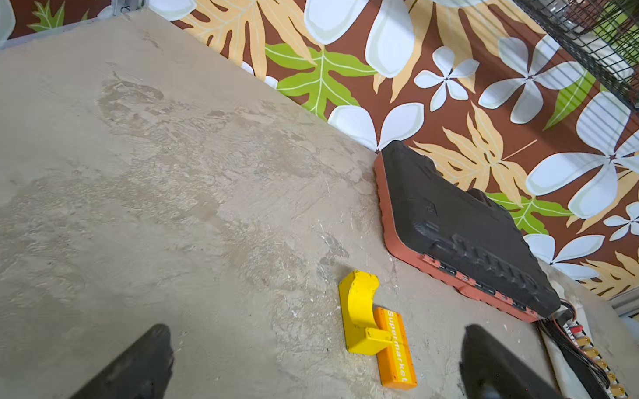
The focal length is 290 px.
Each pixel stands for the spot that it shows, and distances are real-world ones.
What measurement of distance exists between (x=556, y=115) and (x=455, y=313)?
0.380 metres

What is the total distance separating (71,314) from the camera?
172mm

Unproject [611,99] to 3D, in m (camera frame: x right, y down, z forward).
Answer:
(0.478, -0.154, 0.475)

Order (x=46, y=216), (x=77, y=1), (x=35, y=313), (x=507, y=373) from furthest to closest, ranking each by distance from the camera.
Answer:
(x=77, y=1) → (x=46, y=216) → (x=35, y=313) → (x=507, y=373)

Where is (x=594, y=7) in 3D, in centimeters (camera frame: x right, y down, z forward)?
(38.0, -24.9, 39.2)

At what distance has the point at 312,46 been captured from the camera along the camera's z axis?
47.0 cm

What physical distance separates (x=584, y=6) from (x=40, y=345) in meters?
0.650

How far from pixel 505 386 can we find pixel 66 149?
298 mm

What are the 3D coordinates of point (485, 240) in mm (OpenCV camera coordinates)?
(220, 49, 397)

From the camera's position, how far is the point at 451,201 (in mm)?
421

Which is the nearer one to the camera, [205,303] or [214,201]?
[205,303]

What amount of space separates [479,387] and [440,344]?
26.3cm

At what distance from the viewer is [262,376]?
0.687 feet

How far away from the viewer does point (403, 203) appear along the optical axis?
366 mm

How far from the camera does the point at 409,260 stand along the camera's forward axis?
363mm

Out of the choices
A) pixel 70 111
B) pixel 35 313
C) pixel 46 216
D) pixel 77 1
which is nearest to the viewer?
pixel 35 313

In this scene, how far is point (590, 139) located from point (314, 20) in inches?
20.45

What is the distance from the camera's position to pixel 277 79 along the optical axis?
509 millimetres

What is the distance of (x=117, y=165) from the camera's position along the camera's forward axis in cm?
24.2

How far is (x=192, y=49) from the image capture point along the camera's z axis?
41.7 centimetres

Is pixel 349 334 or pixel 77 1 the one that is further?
pixel 77 1

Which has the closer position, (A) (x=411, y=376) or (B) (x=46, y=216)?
(B) (x=46, y=216)

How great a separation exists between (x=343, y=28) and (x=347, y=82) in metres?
0.082
